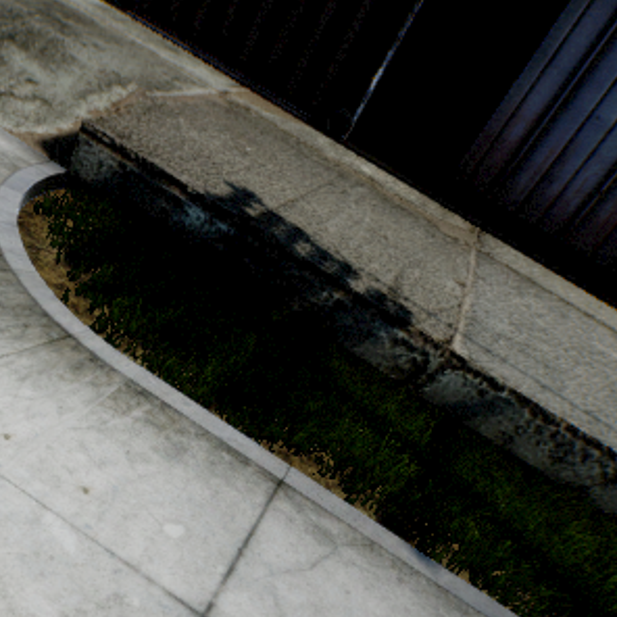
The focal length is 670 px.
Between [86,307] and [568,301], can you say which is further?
[568,301]

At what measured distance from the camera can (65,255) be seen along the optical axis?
212 inches

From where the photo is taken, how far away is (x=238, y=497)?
12.3ft

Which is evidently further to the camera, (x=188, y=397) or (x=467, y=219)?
(x=467, y=219)

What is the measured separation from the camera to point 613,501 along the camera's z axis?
6.18m

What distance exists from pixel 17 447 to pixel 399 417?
3187mm

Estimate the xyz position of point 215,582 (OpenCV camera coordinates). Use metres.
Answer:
(-0.45, 1.35, 3.08)

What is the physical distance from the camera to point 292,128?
435 inches

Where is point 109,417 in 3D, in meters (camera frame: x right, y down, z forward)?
(-1.17, 0.64, 3.73)

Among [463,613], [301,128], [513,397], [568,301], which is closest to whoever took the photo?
[463,613]

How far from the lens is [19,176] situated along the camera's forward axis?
5902mm

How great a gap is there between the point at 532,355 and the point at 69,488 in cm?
536

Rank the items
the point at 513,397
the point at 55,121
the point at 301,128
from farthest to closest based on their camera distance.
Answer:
the point at 301,128 → the point at 55,121 → the point at 513,397

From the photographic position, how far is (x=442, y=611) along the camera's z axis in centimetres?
384

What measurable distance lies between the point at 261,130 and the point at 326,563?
7293mm

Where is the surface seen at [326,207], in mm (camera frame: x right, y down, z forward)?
(124, -1062, 8094)

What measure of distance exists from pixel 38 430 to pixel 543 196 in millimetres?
10009

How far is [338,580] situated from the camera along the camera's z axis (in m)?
3.59

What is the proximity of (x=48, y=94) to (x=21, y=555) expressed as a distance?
6.11m

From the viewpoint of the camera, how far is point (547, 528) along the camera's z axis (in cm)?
549

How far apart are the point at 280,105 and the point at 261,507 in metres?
9.23

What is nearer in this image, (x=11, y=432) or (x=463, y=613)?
(x=11, y=432)

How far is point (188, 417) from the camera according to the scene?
163 inches
